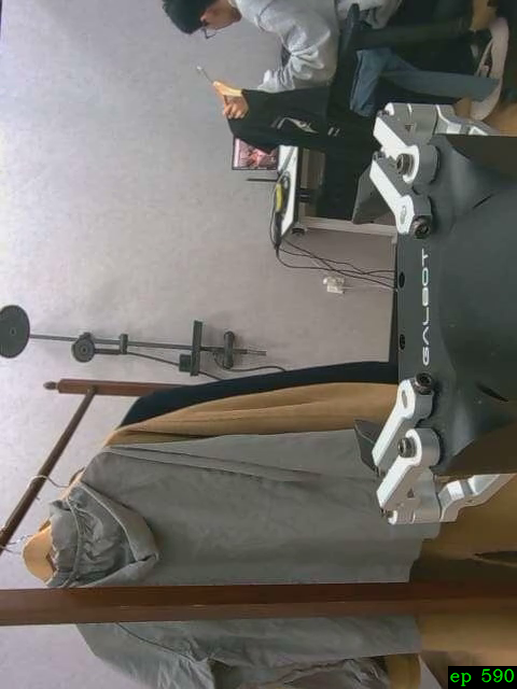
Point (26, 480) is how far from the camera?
2.09 m, roughly.

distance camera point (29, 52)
About 2.10 m from the camera.

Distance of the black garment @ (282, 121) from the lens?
Estimated at 1.40 m.

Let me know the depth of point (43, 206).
Estimated at 2.11 m.

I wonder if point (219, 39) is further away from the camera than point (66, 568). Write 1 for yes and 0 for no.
1

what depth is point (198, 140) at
2.20 m from the camera.

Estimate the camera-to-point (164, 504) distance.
Point (164, 504) sits about 0.72 m away.

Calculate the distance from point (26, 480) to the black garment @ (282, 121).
About 2.01 m, straight-line.

